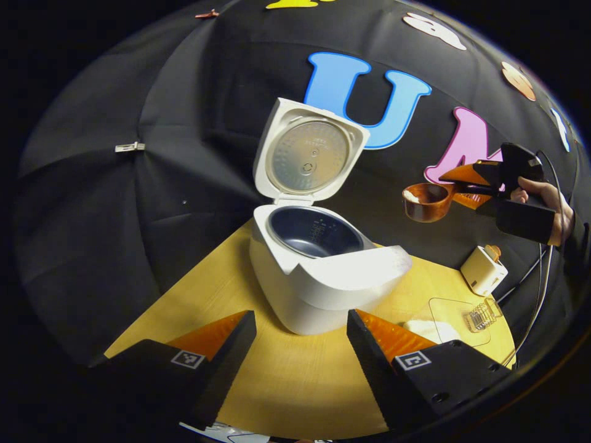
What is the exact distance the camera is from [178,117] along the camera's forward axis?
18.58 inches

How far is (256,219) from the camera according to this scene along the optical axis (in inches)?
14.95

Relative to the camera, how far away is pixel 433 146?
416 millimetres

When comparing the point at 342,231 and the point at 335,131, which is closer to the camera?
the point at 335,131

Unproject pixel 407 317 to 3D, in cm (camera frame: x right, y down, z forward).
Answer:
(29.0, 28.2, 39.5)

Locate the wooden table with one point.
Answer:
(285, 381)

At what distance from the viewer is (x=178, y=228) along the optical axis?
26.18 inches

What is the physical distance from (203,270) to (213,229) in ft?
1.374

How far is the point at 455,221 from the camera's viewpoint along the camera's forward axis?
1.757 feet

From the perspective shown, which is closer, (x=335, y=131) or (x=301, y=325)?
(x=301, y=325)

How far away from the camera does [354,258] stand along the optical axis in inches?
10.46

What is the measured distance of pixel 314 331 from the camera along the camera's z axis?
0.284 m

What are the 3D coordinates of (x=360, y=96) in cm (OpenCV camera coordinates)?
(16.3, -37.0, 39.6)

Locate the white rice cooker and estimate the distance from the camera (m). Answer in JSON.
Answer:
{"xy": [329, 283], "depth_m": 0.214}

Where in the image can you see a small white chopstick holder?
(484, 268)

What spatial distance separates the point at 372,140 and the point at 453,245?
57.2 cm

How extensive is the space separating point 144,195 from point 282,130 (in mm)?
520

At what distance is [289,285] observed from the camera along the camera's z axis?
0.840ft

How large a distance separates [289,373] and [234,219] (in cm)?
69.4

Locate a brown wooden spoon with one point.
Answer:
(426, 202)

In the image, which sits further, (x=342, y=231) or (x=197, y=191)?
(x=197, y=191)
